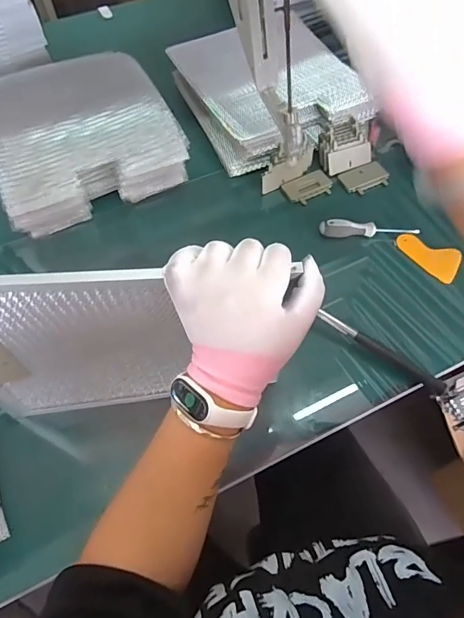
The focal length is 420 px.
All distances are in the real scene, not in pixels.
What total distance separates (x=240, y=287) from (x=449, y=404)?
1.870ft

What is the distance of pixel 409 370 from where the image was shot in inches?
22.45

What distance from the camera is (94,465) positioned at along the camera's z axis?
720 millimetres

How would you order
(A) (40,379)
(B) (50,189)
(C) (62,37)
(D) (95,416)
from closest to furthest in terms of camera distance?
(A) (40,379) < (B) (50,189) < (D) (95,416) < (C) (62,37)

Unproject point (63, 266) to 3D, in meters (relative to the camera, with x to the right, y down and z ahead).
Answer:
(-0.302, -0.077, 0.758)

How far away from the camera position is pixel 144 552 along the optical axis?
0.336 metres

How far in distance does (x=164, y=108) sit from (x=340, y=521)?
2.389ft

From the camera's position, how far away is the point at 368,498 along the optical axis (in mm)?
701

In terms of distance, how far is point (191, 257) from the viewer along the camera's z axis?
0.317 meters

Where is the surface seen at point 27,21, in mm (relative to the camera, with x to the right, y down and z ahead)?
(-385, -541, 795)

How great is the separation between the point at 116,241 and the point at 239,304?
534mm

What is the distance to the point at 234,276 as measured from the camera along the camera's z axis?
308mm

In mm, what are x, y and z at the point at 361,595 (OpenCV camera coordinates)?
(89, 198, 293)

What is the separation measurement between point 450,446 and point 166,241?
2.388ft

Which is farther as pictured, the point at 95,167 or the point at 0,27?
the point at 0,27

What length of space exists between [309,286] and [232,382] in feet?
0.312

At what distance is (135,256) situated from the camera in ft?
2.640

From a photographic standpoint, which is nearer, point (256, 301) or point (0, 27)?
point (256, 301)

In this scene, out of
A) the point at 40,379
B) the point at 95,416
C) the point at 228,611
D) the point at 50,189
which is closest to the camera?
the point at 228,611

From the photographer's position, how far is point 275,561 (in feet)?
1.108

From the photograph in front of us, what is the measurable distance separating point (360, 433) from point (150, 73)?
1164 millimetres

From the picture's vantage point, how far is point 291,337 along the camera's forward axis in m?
0.329

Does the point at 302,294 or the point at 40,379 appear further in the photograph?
the point at 40,379
